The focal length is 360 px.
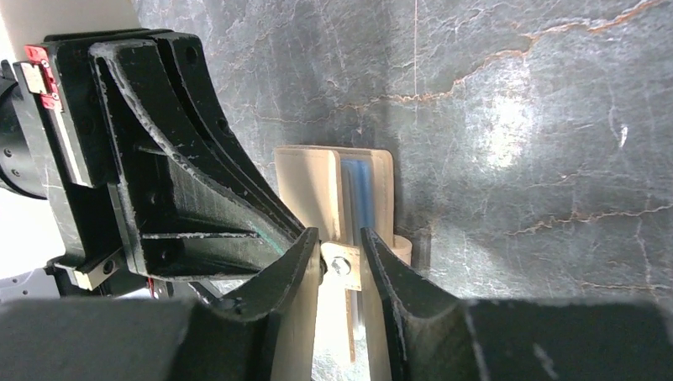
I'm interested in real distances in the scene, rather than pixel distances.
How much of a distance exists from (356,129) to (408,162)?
3.4 cm

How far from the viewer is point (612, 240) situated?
4.26 inches

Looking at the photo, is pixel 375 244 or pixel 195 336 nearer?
pixel 195 336

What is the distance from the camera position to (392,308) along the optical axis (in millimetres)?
68

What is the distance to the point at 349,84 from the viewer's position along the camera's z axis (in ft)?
0.577

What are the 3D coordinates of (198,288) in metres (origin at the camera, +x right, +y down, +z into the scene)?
(-0.167, 0.119, 0.442)

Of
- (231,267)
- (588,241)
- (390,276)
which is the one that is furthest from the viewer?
(231,267)

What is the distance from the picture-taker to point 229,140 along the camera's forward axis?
0.536 feet

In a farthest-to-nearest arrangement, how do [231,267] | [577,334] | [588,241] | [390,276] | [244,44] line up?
[244,44] > [231,267] > [588,241] > [390,276] > [577,334]

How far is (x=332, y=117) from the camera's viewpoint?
191mm

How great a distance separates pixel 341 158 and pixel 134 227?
9.3 centimetres

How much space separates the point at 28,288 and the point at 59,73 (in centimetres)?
47.3

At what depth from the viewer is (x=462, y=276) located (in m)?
0.152

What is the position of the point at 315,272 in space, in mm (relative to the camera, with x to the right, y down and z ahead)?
(-7, 26, 118)

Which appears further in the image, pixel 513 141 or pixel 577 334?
pixel 513 141

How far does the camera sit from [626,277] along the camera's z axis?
0.108 meters

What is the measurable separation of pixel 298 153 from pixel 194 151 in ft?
0.196

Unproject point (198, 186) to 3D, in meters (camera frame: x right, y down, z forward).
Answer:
(-0.058, -0.002, 0.153)

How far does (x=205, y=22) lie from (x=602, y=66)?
0.260 metres

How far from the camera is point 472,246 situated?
145 millimetres

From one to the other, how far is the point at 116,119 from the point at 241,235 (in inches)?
2.55

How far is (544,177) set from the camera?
11.9cm
